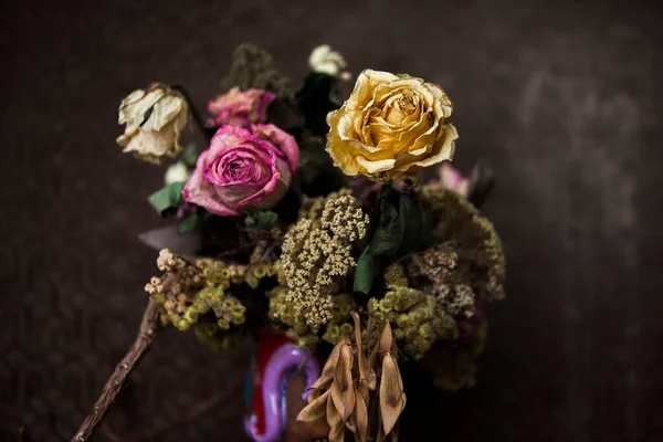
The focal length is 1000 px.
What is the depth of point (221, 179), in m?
0.45
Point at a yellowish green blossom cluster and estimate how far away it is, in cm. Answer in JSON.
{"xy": [321, 258], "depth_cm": 44.5}
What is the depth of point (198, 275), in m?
0.47
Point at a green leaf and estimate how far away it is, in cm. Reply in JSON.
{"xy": [389, 237], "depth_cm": 45.6}
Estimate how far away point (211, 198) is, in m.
0.47
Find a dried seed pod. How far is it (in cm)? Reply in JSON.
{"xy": [390, 393], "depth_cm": 41.7}
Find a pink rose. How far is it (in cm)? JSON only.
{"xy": [243, 170], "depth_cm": 45.3}
